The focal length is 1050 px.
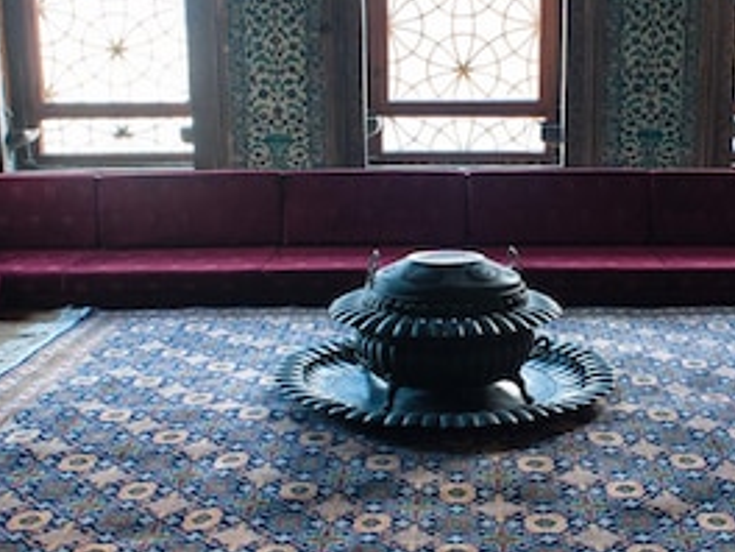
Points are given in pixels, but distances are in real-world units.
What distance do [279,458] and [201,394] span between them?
0.62 m

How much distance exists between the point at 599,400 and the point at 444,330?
583 millimetres

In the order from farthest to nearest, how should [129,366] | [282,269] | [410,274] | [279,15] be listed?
[279,15] → [282,269] → [129,366] → [410,274]

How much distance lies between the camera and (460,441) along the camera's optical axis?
288cm

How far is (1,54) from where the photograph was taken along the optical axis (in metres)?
5.87

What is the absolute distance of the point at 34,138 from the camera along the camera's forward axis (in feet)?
19.8

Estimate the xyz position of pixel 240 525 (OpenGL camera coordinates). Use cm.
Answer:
(-28, -57, -242)

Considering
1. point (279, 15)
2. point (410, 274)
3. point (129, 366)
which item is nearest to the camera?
point (410, 274)

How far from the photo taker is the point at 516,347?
2965 millimetres

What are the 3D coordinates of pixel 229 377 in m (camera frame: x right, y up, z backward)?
(-0.45, -0.33, -3.51)

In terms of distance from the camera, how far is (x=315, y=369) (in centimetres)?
346

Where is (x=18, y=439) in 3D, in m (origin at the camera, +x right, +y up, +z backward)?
(-0.96, -0.45, -3.03)

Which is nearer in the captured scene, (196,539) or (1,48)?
(196,539)

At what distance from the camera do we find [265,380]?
348cm

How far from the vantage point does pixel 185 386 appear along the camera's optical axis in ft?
11.3

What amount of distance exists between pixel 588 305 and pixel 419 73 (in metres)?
2.00

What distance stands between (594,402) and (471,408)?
1.21 ft

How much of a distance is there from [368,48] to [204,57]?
0.87 metres

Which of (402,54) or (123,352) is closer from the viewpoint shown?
(123,352)

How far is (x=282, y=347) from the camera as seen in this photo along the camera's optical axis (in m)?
3.85

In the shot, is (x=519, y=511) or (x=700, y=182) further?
(x=700, y=182)

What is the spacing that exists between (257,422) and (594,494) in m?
1.05

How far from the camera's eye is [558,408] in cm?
294
